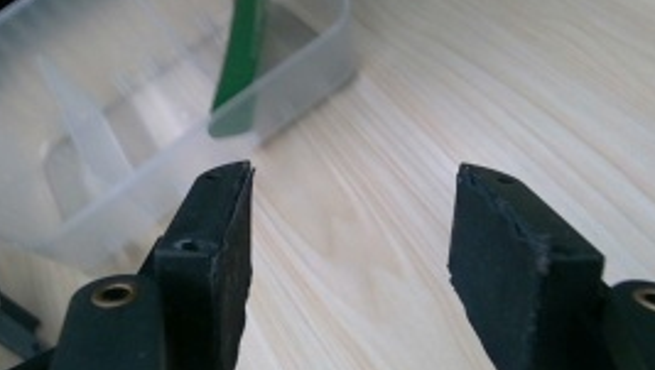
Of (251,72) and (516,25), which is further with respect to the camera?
(516,25)

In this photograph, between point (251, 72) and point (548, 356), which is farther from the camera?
point (251, 72)

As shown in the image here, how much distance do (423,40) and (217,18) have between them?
0.156 meters

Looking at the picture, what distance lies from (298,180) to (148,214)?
88 mm

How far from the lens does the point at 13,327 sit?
0.206 m

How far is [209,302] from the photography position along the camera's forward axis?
0.071m

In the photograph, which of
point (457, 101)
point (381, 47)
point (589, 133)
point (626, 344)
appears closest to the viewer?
point (626, 344)

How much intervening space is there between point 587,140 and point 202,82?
0.243 meters

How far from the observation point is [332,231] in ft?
0.922

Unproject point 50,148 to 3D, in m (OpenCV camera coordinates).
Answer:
(-0.200, -0.027, 0.373)

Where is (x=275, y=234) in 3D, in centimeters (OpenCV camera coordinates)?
(-2.8, 2.6, 29.0)

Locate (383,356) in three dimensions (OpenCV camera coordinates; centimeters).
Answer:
(2.5, 7.6, 24.1)

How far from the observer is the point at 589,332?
0.072m

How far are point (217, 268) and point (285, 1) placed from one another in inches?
13.61

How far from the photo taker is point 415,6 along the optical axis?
35.0 cm

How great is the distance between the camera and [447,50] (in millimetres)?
323

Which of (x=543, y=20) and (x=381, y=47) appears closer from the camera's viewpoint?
(x=543, y=20)

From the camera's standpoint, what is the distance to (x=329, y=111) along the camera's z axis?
0.324m

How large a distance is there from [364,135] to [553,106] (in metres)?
0.101

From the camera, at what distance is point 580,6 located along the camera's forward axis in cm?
31.2

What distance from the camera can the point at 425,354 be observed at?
0.236 m

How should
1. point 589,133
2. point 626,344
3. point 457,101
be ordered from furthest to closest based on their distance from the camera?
1. point 457,101
2. point 589,133
3. point 626,344
